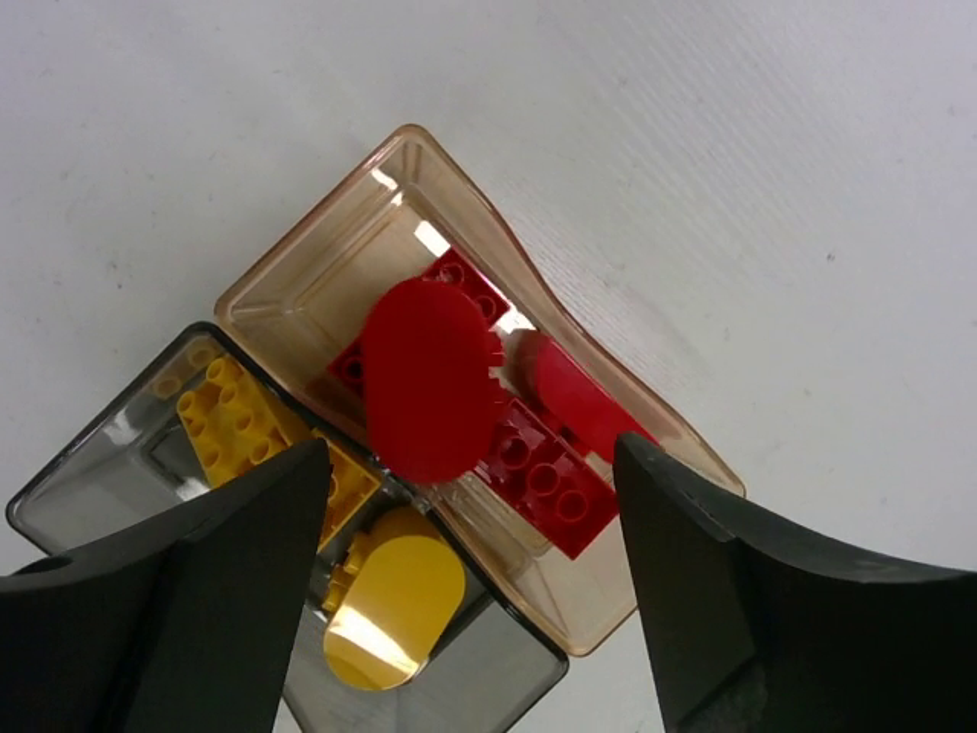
- As pictured, are the gripper fingers to the right or the left of the yellow studded brick located at (228, 419)?
= right
- Will moving the gripper forward by 4.4 cm overshoot the tan tray located at (306, 297) at the fingertips? Yes or no?
= No.
- Considering only the image, should the tan tray located at (306, 297) be slid left or right to align with the gripper?
= right
- In the image, should the yellow studded brick located at (228, 419) move up or down to reach the tan tray located at (306, 297)?
= up
